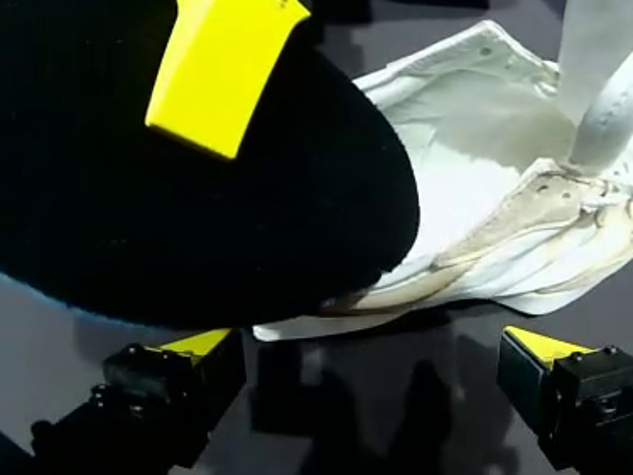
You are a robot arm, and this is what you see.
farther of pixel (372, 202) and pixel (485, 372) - Pixel (485, 372)
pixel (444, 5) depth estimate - 10.5 inches
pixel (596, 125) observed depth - 2.6 inches
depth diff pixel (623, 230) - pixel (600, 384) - 2.8 inches
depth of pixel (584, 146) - 3.0 inches
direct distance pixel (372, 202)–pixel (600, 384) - 3.1 inches
